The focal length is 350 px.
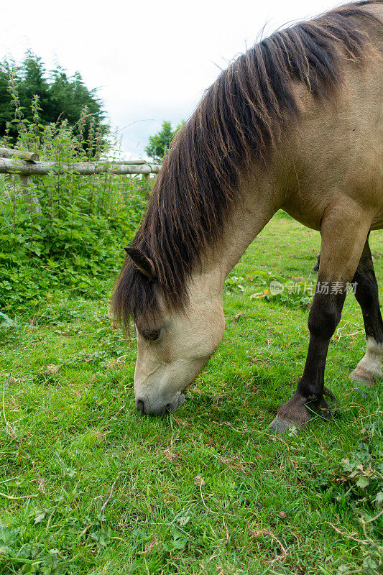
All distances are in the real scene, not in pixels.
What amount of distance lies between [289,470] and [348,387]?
43.6 inches

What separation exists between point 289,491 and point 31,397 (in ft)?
5.90

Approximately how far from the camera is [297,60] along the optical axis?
201 centimetres

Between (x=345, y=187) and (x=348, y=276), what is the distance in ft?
1.70

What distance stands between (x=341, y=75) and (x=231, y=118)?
2.14 feet

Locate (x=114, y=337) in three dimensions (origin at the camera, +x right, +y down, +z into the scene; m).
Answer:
(-0.76, 0.50, 3.49)

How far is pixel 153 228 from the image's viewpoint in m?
2.11

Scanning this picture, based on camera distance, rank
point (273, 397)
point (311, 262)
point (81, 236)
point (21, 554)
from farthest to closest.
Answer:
point (311, 262), point (81, 236), point (273, 397), point (21, 554)

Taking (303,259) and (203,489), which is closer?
(203,489)

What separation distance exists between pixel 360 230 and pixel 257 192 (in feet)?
2.09

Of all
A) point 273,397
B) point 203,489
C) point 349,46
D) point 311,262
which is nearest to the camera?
point 203,489

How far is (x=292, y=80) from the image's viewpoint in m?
2.02

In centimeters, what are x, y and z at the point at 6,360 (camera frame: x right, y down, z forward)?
(-157, 62, 299)

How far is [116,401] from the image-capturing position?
252cm

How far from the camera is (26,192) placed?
4.67m

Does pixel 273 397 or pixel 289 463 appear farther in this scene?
pixel 273 397

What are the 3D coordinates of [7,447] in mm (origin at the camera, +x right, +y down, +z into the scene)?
(-1036, 901, 1979)

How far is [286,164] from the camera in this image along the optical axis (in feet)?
6.81

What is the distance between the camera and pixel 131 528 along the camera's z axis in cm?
153

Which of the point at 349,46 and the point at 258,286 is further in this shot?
the point at 258,286

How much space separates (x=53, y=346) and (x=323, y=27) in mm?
3193

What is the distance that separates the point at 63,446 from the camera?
79.8 inches

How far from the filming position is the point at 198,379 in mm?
2793
